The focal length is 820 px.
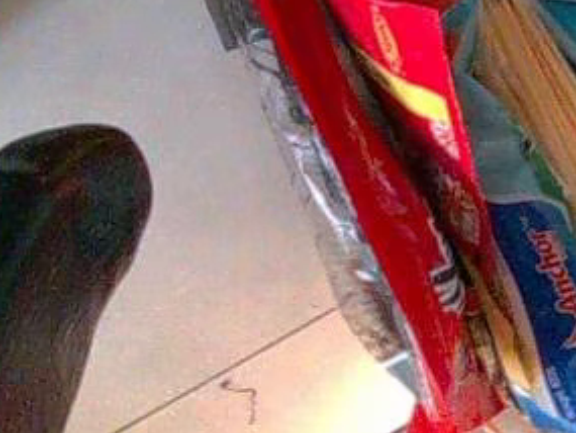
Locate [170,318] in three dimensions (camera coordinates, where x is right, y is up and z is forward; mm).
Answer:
(-91, -77, 660)

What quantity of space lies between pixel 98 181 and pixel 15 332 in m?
0.02

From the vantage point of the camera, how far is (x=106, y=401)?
67.0cm

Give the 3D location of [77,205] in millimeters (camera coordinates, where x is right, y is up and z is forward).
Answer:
(-20, 1, 80)

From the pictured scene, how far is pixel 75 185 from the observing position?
8.0 centimetres

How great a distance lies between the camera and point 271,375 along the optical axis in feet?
2.28

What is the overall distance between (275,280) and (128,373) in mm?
134

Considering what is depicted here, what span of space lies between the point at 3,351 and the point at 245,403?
64.6cm

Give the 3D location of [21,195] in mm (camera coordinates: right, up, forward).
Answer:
(-24, 2, 75)

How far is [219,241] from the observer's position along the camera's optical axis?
2.119 feet

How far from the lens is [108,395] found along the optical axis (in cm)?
66.9

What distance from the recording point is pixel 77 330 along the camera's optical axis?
0.09 m

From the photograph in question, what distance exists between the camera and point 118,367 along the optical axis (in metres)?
0.66

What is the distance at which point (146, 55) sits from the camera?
22.61 inches

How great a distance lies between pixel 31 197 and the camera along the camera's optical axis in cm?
7.5
